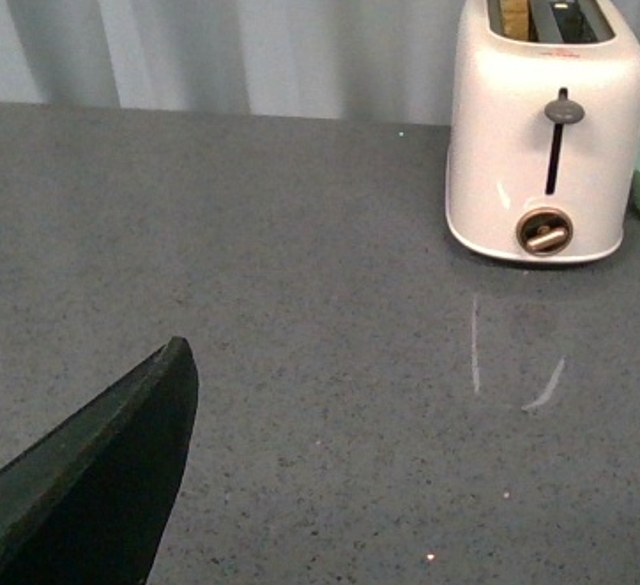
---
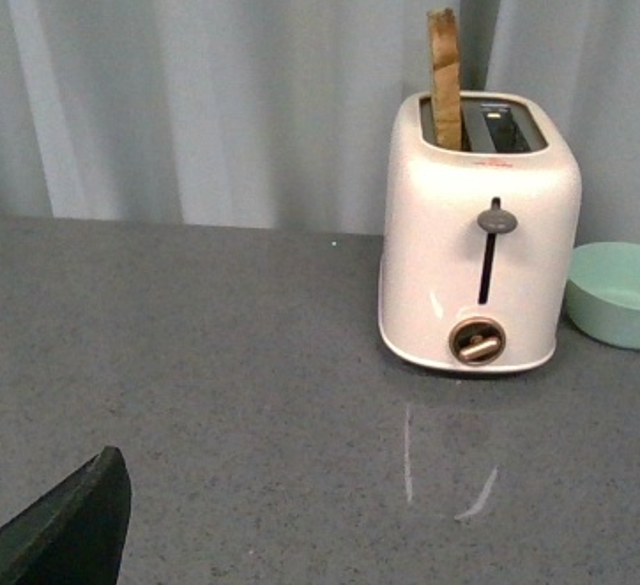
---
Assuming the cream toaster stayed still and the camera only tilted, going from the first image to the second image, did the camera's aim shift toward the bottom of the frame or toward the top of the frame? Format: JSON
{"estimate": "toward the top of the frame"}
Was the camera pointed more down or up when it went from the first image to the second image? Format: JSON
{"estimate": "up"}
